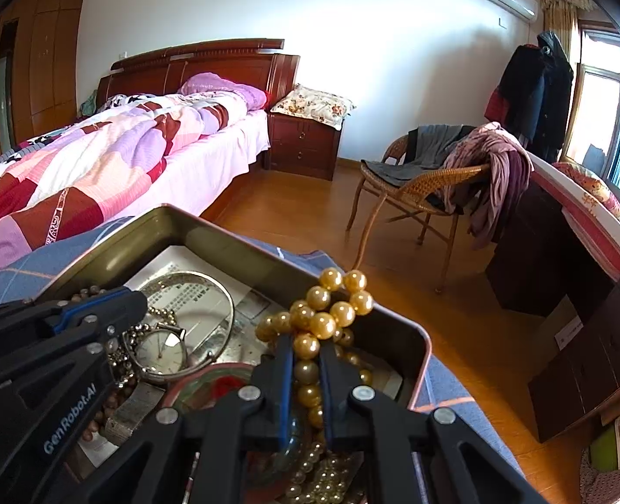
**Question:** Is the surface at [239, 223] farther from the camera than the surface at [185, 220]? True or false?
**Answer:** True

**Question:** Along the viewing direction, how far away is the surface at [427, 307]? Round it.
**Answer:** 106 cm

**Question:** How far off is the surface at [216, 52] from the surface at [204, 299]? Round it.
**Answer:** 231 cm

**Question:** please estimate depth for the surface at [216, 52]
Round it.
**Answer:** 162 cm

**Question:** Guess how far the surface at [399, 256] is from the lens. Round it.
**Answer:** 132 cm

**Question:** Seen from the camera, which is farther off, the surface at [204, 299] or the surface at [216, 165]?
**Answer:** The surface at [216, 165]

